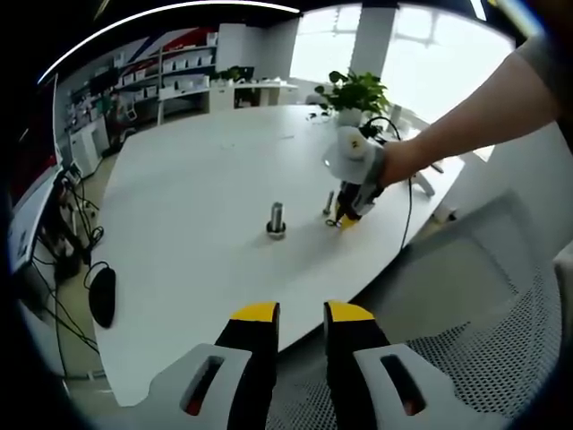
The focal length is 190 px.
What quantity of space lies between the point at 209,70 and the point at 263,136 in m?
4.613

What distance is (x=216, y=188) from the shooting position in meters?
0.411

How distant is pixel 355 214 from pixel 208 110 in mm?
3015

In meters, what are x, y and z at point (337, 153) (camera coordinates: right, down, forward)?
(0.051, -0.086, 0.238)

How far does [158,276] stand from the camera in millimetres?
237

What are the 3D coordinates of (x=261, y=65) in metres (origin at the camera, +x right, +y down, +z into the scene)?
(-0.968, -3.904, 3.615)

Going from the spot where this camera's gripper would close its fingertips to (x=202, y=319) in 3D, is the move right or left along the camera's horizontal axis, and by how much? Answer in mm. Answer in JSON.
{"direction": "left", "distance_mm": 132}

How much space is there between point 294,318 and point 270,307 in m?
0.165

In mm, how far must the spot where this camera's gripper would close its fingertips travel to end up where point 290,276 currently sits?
165

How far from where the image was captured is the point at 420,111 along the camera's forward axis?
1922 mm

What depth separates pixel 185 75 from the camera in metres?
2.932

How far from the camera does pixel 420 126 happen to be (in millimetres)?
1996

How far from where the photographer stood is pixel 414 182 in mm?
561

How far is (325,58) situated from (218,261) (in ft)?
12.992

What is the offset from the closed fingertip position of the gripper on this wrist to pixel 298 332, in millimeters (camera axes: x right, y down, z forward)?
(1, 102, 98)

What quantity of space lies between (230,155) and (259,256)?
0.378 m

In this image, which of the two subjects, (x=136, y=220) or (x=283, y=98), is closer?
(x=136, y=220)

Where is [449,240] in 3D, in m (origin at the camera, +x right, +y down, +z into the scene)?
(0.277, 0.040, 0.268)

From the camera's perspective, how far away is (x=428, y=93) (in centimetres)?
169.6

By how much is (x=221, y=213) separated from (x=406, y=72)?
117.76 inches

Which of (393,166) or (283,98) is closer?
(393,166)

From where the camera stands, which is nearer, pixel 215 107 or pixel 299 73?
pixel 215 107

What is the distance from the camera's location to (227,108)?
7.766 ft

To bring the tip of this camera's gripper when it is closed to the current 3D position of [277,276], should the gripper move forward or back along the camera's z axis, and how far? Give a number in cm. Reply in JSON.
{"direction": "forward", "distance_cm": 15.7}

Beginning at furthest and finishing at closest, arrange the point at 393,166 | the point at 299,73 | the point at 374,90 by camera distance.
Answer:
the point at 299,73
the point at 374,90
the point at 393,166

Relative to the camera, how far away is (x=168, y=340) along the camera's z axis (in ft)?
0.567

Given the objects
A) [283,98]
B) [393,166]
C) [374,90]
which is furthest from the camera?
[283,98]
